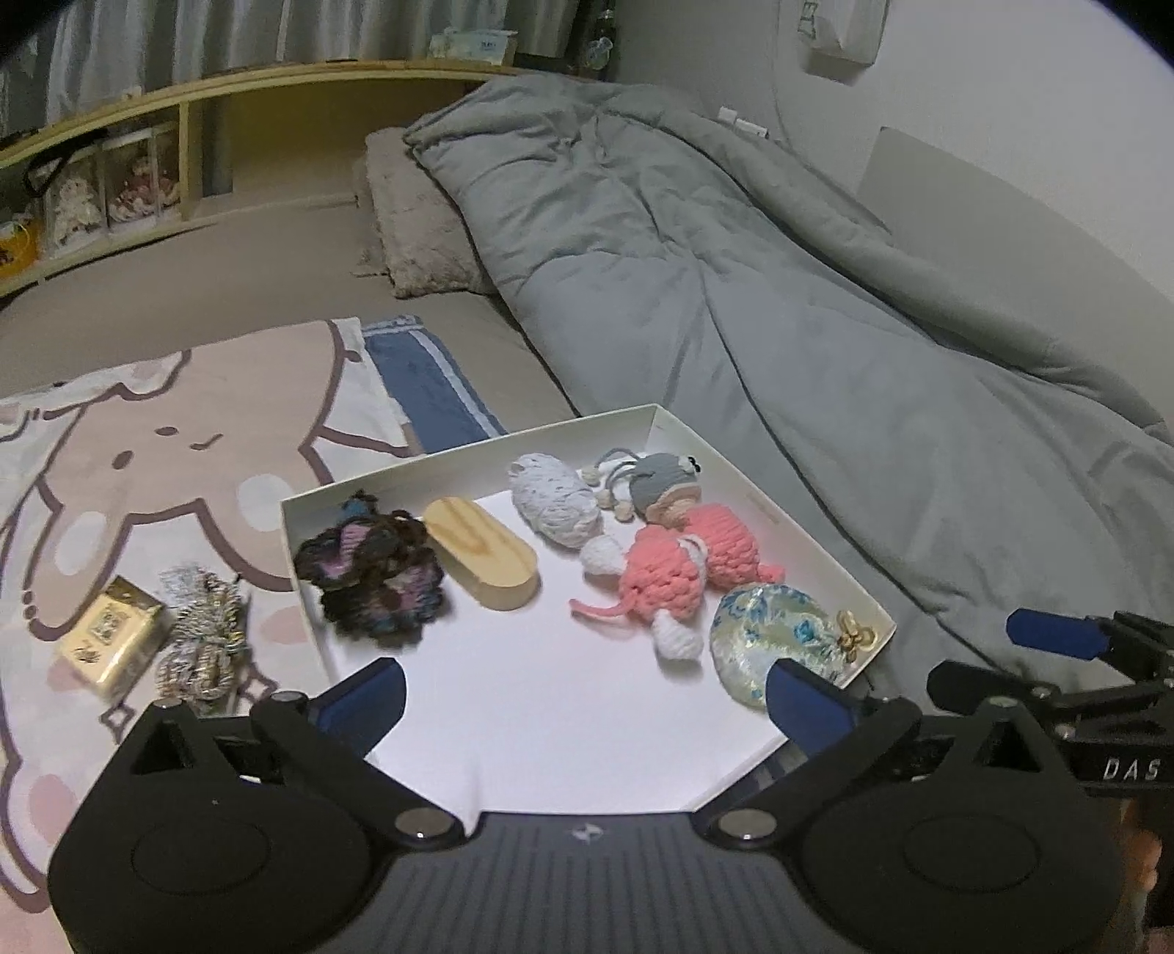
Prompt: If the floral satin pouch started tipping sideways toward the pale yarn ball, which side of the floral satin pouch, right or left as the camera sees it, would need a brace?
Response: Left.

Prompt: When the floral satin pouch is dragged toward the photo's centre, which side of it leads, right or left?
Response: Left.

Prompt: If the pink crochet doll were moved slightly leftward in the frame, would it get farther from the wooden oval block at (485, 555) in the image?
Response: No.

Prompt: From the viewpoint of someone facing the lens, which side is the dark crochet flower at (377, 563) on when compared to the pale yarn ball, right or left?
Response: Right.

